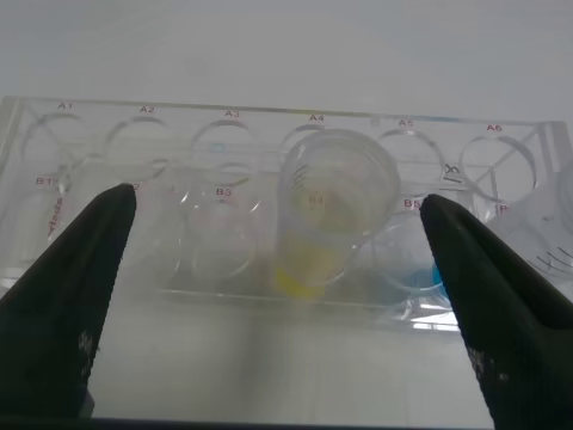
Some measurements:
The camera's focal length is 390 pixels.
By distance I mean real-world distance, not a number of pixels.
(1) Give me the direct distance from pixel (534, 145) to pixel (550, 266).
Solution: 15.8 centimetres
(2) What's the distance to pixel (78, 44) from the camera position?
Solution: 26.1 centimetres
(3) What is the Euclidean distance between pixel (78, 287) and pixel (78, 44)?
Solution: 25.4 centimetres
